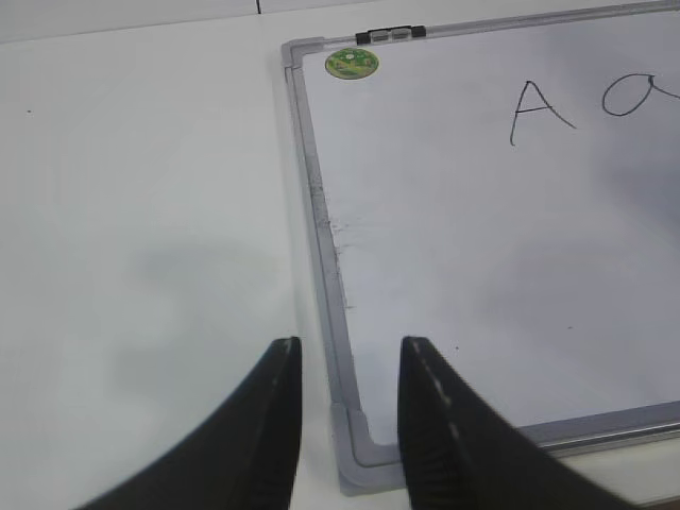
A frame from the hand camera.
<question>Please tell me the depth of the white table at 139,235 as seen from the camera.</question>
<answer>It's roughly 40.5 centimetres from the lens.</answer>
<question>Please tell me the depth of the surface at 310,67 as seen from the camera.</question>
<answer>It's roughly 53.5 centimetres from the lens.</answer>
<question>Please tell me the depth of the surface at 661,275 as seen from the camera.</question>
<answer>It's roughly 36.1 centimetres from the lens.</answer>
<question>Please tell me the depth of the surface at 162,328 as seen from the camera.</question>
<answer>It's roughly 35.3 centimetres from the lens.</answer>
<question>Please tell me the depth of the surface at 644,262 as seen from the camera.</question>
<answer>It's roughly 36.8 centimetres from the lens.</answer>
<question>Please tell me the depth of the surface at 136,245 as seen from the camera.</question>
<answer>It's roughly 39.9 centimetres from the lens.</answer>
